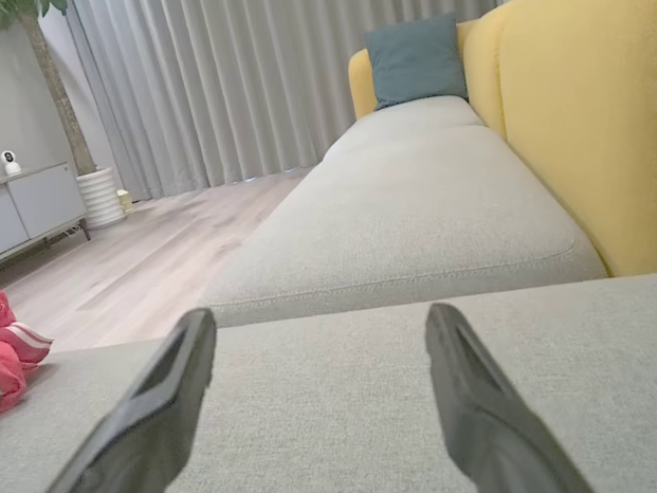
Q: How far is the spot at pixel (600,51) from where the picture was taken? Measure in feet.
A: approximately 2.0 ft
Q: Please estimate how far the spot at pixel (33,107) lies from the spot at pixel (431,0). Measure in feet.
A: approximately 8.8 ft
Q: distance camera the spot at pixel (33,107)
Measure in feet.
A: approximately 11.0 ft
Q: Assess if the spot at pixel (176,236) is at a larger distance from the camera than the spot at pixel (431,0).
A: nope
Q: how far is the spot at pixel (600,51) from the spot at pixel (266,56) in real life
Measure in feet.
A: approximately 11.1 ft
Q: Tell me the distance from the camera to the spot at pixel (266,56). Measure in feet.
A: approximately 12.3 ft
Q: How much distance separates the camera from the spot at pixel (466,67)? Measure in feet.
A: approximately 8.4 ft
